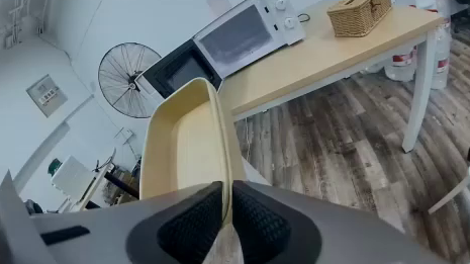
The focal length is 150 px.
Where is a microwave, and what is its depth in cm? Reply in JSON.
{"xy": [264, 23], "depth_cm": 60.7}
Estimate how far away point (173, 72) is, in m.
0.500
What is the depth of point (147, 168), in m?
0.184
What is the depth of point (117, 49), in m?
1.255
